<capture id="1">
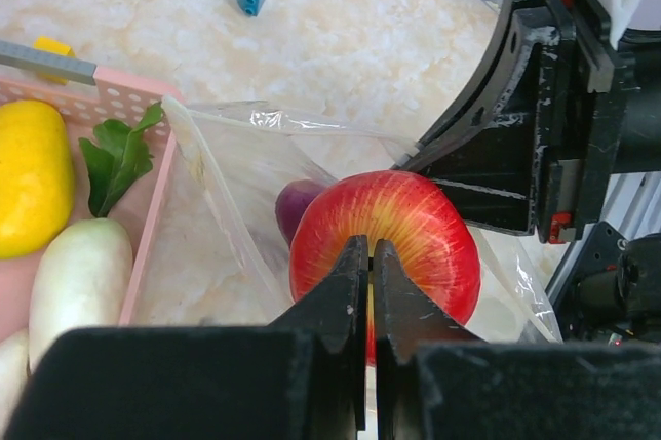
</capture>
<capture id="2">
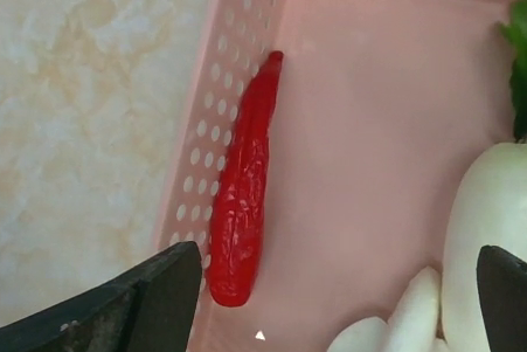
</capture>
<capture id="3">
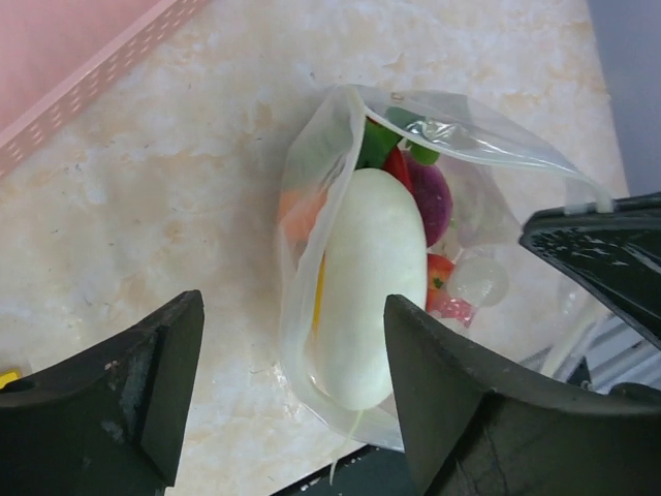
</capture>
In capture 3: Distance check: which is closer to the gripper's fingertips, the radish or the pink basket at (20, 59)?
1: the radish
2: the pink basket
1
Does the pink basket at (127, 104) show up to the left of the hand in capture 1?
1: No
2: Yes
2
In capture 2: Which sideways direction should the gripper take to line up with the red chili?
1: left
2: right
1
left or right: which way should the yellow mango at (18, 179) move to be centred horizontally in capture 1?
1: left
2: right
2
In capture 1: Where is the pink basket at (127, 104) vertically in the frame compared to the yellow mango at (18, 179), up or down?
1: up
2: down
1
